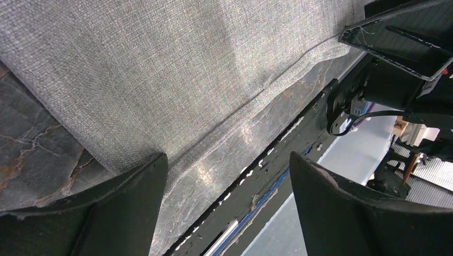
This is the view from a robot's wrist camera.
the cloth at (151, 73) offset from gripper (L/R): 4.0 cm left
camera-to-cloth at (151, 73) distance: 12.5 cm
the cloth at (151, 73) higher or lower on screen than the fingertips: higher
